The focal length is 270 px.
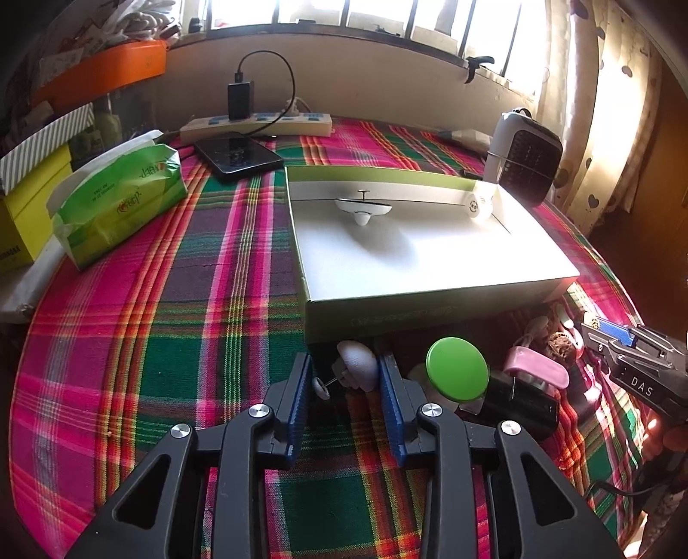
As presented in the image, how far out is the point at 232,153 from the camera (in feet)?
0.890

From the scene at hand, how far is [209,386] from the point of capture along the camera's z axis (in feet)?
0.380

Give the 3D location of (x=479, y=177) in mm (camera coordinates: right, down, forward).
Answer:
(208, -176, 342)

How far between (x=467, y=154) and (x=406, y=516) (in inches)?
22.90

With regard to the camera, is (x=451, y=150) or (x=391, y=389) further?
(x=451, y=150)

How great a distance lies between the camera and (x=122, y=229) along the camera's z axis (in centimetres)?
16.2

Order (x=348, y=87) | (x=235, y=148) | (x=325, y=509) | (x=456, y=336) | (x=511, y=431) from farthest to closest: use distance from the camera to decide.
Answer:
(x=348, y=87)
(x=235, y=148)
(x=456, y=336)
(x=325, y=509)
(x=511, y=431)

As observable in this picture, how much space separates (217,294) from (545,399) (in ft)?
0.680

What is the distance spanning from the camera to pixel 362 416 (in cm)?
11.9

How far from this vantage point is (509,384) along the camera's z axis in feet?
0.370

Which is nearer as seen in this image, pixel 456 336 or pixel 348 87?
pixel 456 336

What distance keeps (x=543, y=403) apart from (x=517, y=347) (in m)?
0.040

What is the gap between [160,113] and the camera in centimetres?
35.5

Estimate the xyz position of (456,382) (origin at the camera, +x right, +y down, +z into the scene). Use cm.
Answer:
(4.9, 3.9, 10.3)

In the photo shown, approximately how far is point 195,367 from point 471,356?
139 mm

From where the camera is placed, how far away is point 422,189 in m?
0.245

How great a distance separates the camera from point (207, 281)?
6.20 inches

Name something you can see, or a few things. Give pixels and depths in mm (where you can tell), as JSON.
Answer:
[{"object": "small round case", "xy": [480, 204], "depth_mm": 237}, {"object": "tissue pack", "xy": [116, 207]}, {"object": "plaid cloth", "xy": [151, 323], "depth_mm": 131}, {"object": "black stapler", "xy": [522, 402], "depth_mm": 106}]
